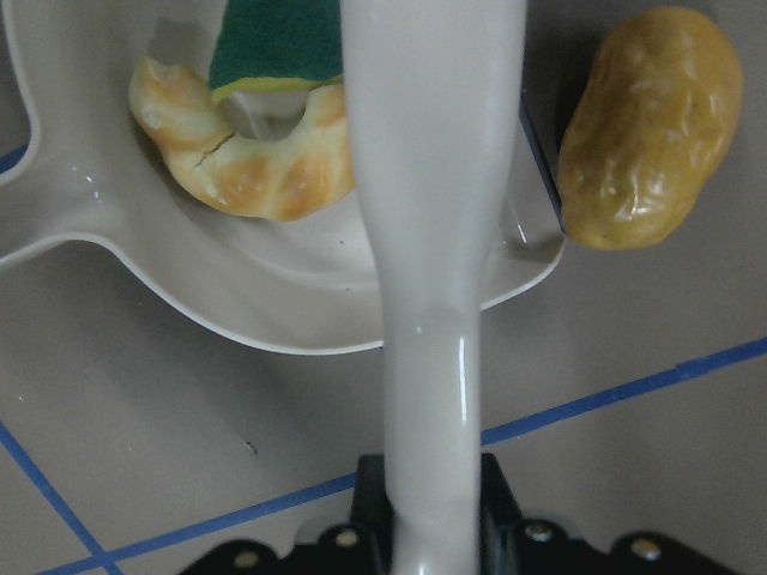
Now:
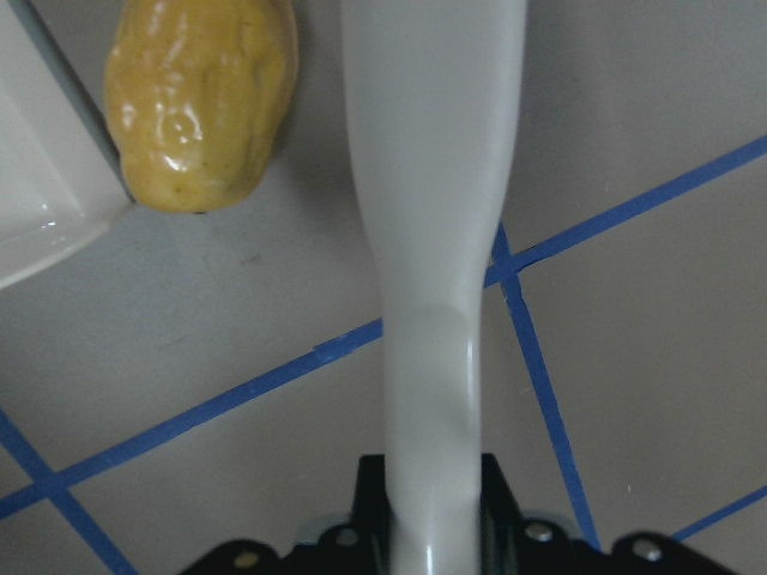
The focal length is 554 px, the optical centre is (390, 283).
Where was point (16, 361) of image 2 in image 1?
hidden
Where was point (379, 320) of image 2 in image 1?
[740, 346]
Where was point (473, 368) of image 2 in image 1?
moved
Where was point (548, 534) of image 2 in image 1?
on the gripper
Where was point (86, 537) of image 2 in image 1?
hidden
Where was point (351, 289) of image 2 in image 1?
[721, 316]
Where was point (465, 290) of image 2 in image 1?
moved
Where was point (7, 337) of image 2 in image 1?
hidden
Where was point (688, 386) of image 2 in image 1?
out of view
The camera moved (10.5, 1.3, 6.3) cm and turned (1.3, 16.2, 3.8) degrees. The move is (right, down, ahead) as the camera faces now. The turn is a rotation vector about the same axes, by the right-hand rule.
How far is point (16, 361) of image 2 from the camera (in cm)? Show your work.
Same point in image 1: hidden, so can't triangulate
Depth by eye ≈ 23.6 cm
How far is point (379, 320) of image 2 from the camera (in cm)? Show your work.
Same point in image 1: (740, 346)
Lens distortion: small
With the camera's turn undone = (740, 346) rotated by (-1.3, -16.2, -3.8) degrees = (554, 335)
Disparity in x = 554 - 379 = 175 px
Pixels from centre = 554 - 390 = 164 px
Depth = (focal length × move right - pixels from centre × move ahead) / disparity = (554 × 10.5 - 164 × 6.3) / 175 = (5817 - 1033.2) / 175 = 4783.8 / 175 = 27.3 cm
